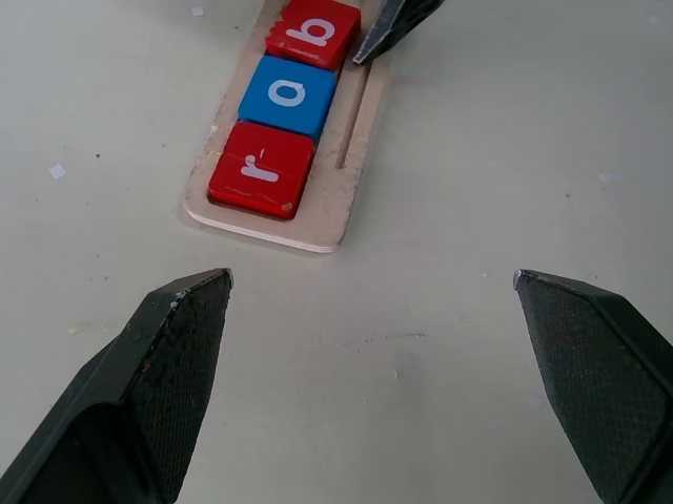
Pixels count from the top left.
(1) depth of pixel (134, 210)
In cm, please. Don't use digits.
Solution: fifteen centimetres
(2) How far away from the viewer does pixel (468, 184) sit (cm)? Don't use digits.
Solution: sixteen centimetres
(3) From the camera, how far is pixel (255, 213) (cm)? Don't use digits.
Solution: fourteen centimetres
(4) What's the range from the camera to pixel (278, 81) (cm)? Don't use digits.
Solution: sixteen centimetres
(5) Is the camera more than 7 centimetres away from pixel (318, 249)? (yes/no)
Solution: yes
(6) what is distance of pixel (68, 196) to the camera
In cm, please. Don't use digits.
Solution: fifteen centimetres
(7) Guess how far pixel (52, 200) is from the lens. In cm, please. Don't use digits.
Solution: fifteen centimetres
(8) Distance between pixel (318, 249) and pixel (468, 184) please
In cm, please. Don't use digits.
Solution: six centimetres
